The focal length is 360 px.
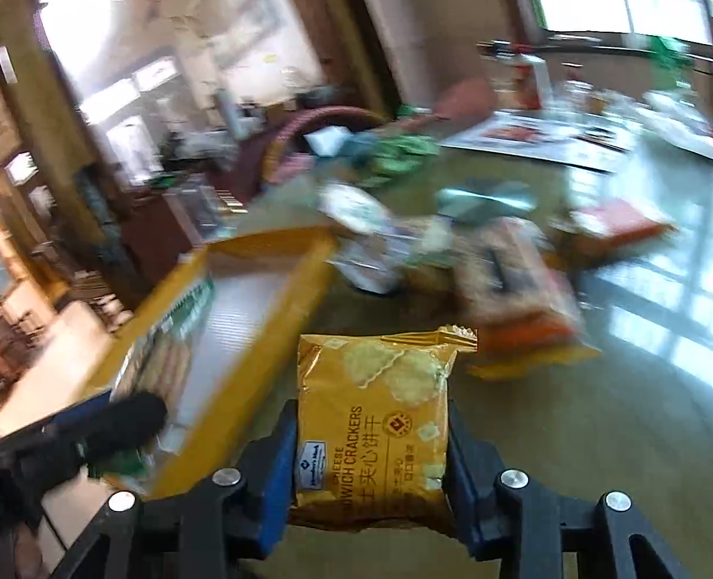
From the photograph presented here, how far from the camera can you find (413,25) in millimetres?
1587

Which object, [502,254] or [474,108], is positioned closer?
[502,254]

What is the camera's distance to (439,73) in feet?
5.574

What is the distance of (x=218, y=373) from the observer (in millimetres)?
308

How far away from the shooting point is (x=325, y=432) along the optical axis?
0.096m

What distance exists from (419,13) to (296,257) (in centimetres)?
186.6

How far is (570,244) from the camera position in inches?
9.81

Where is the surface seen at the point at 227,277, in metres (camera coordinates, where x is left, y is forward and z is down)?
(0.166, 0.447, -0.018)

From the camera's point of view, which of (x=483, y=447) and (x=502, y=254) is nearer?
(x=483, y=447)

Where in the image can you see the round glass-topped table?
(665,432)

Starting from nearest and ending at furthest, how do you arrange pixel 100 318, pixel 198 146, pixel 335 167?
pixel 335 167, pixel 198 146, pixel 100 318

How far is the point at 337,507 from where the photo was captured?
84 mm

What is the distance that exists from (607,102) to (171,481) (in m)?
0.935

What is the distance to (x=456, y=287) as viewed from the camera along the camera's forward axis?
249mm

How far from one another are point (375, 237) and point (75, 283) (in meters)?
2.421

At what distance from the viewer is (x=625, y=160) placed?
39.3cm

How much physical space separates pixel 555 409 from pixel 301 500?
0.196 m

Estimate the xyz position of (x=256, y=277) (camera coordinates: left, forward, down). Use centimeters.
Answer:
(11.9, 42.1, -1.6)
